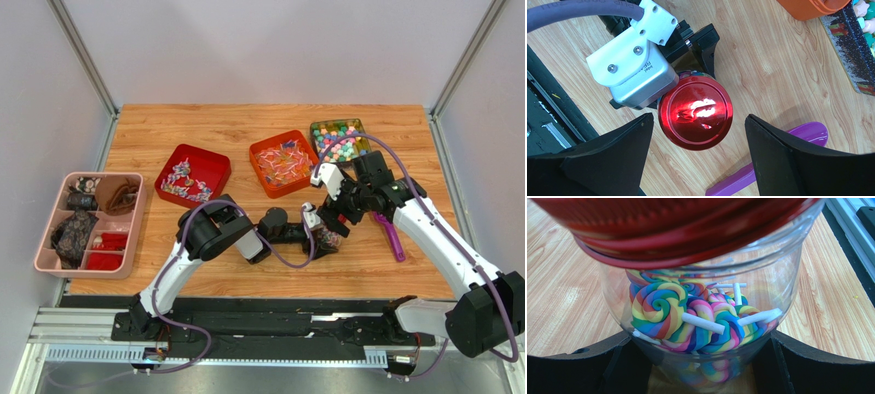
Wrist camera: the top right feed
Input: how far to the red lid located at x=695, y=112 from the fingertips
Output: Around 0.6 centimetres.
